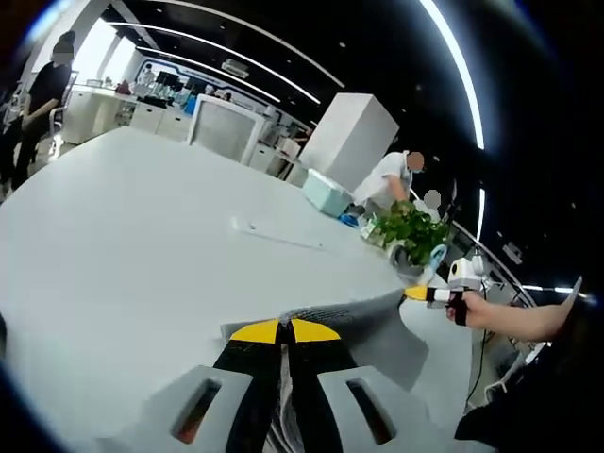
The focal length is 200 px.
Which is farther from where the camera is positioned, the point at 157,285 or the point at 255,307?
the point at 255,307

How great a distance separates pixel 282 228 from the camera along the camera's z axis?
486mm

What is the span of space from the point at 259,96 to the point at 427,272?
6702 mm

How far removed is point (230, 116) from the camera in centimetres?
88.7

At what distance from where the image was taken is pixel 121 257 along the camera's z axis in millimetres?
165

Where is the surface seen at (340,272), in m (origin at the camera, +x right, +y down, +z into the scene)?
(0.110, 0.099, 0.441)

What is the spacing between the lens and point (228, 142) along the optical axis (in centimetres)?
98.2

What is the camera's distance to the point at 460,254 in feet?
15.214

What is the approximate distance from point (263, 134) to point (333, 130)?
1258mm

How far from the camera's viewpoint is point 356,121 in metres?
2.881

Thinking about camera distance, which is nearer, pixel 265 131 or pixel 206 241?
pixel 206 241

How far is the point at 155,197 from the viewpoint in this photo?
29.9cm

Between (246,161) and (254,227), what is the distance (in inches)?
28.89

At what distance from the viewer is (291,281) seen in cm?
31.5

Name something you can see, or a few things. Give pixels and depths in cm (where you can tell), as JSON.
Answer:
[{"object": "teal box", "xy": [323, 192], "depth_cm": 85.5}, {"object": "grey towel", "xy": [363, 321]}, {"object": "potted plant", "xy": [406, 231], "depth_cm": 73.9}, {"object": "white table", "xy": [123, 245], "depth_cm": 17.8}]

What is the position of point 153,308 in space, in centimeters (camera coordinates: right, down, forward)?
(-13.4, 7.7, 14.8)

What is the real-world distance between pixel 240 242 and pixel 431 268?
0.783 metres

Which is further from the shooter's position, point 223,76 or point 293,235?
point 223,76
